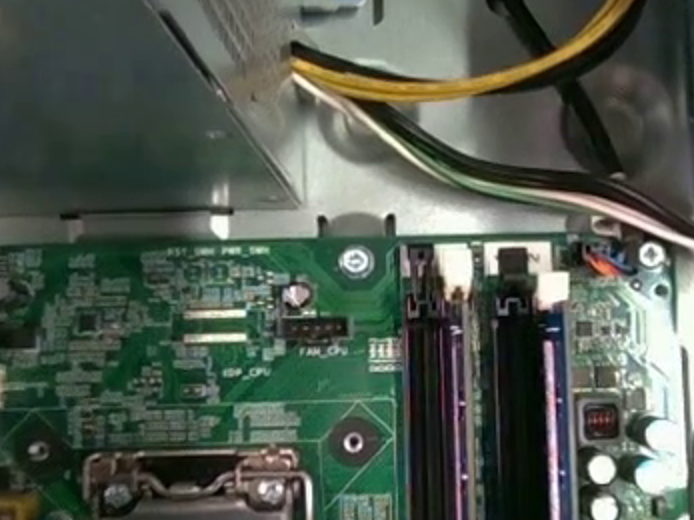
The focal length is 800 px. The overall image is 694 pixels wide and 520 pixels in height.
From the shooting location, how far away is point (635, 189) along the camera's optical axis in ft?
0.62

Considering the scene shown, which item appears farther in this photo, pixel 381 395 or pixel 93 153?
pixel 381 395

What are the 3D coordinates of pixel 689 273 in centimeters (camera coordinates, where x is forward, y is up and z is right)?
(19.7, -0.3, 8.8)

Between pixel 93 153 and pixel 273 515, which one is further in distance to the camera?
pixel 273 515

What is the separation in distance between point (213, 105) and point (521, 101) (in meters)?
0.12

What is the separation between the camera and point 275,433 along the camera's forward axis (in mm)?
193

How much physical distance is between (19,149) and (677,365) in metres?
0.15

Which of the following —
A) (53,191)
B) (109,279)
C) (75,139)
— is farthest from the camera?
(109,279)

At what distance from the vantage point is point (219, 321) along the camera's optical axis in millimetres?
196

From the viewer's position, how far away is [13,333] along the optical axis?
19.8cm

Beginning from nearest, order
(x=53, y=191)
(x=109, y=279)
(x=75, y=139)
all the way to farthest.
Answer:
(x=75, y=139), (x=53, y=191), (x=109, y=279)

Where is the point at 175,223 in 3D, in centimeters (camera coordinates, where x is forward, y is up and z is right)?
(20.3, 0.9, -4.3)

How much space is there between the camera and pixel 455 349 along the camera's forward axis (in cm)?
18.7

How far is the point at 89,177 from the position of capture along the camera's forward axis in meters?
0.16

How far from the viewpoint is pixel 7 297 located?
0.656ft

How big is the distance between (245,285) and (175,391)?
0.03m

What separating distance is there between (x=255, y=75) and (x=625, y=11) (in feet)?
0.23

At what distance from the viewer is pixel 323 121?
0.689ft

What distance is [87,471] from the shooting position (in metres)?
0.19

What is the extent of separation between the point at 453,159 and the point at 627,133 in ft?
0.17

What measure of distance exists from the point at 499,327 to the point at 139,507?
94mm

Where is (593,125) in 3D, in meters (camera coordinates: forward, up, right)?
(0.202, 0.035, 0.064)

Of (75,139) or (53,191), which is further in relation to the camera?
(53,191)
